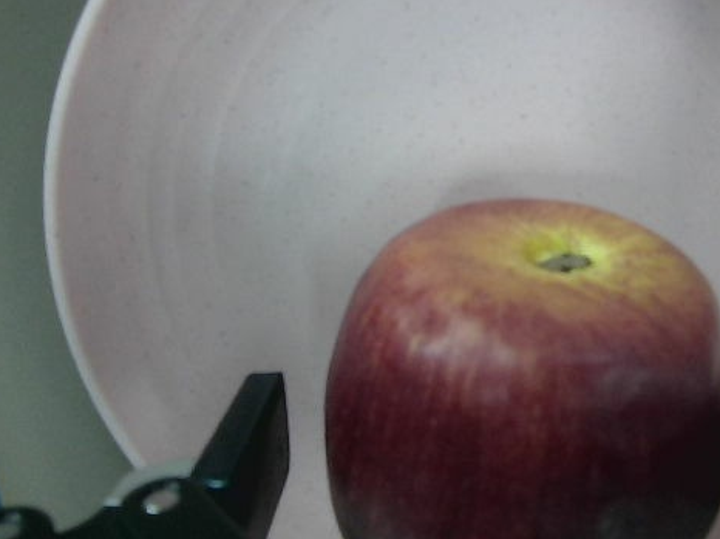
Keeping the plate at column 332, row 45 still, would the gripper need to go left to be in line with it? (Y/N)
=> Y
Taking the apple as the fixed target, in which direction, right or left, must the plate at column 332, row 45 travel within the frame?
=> Right
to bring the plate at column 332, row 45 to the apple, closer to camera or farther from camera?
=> Closer
